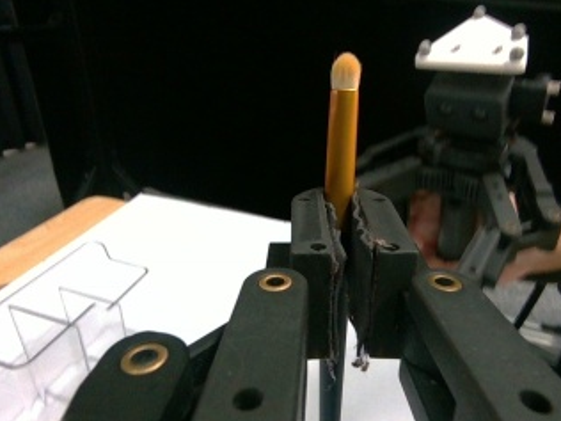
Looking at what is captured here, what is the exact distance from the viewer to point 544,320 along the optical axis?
4.468 feet

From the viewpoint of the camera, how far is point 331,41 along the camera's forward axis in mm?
1160

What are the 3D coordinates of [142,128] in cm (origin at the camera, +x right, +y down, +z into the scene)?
(-52.8, -31.5, 151.4)

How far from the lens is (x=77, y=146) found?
1.470 m

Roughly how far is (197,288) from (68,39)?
1.200 metres

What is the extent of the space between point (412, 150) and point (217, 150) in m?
1.265

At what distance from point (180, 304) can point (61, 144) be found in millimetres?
1261

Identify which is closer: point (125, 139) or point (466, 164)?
point (466, 164)

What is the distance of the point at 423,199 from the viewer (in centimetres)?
27.4

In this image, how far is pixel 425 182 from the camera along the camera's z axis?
233 mm

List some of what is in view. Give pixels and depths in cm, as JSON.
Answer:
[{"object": "gold ferrule", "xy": [343, 141], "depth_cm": 8.8}]

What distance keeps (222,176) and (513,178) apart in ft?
4.413

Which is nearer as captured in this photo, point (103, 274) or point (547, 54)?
point (103, 274)

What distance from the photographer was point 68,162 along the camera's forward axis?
147.6 centimetres

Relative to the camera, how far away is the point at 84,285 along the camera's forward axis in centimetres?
35.0

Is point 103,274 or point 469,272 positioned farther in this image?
point 103,274

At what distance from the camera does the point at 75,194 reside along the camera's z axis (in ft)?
4.962

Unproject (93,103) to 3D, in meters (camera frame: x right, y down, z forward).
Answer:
(-0.652, -0.372, 1.379)
